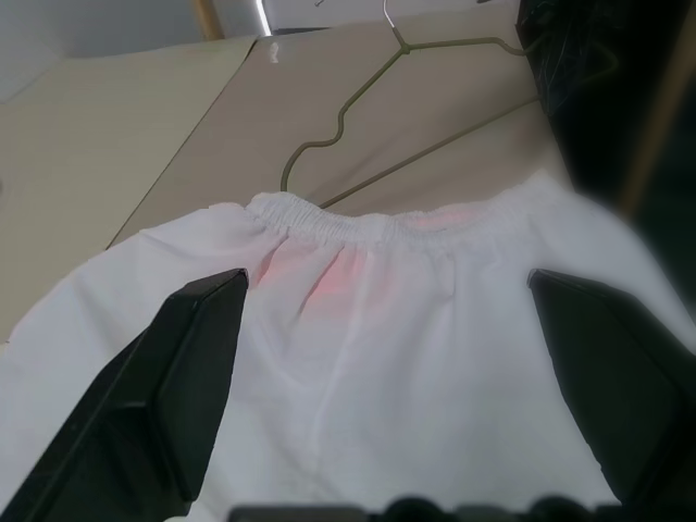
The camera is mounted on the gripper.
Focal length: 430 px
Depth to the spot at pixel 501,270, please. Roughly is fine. Close to 264 millimeters.
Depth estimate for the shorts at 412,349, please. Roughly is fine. Its depth is about 239 millimeters.
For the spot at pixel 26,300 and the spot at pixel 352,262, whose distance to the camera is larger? My answer is the spot at pixel 26,300.
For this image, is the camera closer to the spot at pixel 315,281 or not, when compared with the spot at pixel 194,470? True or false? False
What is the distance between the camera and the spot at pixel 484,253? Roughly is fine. Depth: 275 millimeters.
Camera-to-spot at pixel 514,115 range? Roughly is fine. I'd say 412 millimeters.
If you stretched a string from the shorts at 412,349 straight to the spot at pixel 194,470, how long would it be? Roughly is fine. About 179 millimeters.
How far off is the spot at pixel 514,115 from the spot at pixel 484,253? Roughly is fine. My estimate is 206 millimeters.
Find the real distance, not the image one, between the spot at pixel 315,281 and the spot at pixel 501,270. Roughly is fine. ~116 millimeters
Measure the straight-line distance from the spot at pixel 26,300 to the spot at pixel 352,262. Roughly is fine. They're about 261 millimeters apart.
